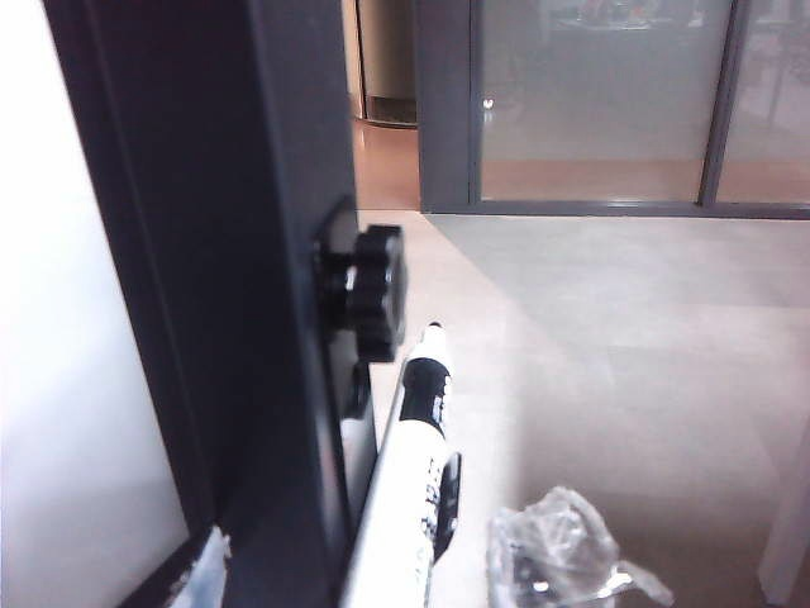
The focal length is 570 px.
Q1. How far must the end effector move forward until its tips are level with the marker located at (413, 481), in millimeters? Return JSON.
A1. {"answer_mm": 16}

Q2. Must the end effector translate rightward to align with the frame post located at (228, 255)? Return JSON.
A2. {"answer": false}

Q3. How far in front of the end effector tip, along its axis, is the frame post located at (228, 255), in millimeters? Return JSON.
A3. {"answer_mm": 7}

